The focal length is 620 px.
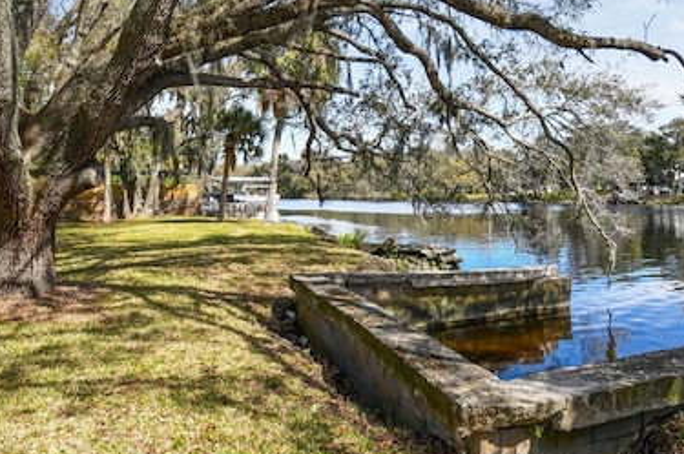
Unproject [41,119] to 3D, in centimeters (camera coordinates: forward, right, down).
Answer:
(707, -329, -120)

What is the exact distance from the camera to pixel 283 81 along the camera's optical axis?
8.03 metres

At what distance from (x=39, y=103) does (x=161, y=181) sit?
24530mm

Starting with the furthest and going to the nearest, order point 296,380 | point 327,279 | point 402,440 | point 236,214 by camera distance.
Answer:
1. point 236,214
2. point 327,279
3. point 296,380
4. point 402,440

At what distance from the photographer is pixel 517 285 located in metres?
10.9

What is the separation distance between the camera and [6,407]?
174 inches

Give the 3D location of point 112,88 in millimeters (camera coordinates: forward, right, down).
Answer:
(5972, -2149, -1317)

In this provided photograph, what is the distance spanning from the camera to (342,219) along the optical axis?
45.5m

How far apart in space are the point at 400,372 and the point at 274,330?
282 centimetres

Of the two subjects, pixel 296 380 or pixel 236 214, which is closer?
pixel 296 380

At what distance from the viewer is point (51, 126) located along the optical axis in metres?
7.04

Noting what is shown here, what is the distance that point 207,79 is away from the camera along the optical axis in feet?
23.1

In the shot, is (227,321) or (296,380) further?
(227,321)

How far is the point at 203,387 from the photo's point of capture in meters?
4.81

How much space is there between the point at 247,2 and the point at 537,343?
6.55m

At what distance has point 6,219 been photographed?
6.70 m

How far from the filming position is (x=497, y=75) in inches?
325

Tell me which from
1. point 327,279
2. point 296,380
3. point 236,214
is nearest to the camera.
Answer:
point 296,380

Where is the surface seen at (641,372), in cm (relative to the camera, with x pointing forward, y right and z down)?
(444, 220, 107)

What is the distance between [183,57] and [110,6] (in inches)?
270

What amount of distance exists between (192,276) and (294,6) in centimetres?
454

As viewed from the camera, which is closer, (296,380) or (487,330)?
(296,380)

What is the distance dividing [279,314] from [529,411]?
4683mm
